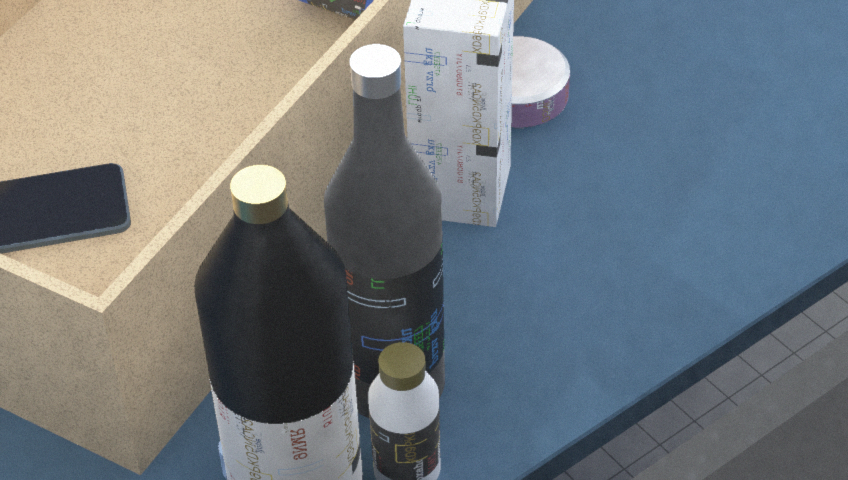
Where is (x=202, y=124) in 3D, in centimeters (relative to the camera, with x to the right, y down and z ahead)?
(-18.5, -9.6, 141.5)

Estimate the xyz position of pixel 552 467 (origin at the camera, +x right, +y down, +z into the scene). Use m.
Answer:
(0.090, 0.159, 1.185)

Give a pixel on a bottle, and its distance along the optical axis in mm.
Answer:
(278, 341), 952 mm

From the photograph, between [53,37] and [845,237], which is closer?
[845,237]

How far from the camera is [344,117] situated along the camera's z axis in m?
1.26

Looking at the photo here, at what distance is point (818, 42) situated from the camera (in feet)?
4.84

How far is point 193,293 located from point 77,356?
91mm

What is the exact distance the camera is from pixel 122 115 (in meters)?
1.43

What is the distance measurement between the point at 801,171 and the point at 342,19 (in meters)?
0.43

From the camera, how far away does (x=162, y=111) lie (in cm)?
142.7

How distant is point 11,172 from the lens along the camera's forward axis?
1.38 m

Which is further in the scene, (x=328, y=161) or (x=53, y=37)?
(x=53, y=37)

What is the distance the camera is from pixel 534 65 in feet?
4.62

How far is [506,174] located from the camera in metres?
1.35

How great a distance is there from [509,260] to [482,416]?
15.3 cm

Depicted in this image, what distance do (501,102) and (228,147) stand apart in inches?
10.22

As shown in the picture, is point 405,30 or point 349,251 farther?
point 405,30

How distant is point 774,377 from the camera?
208.6 centimetres
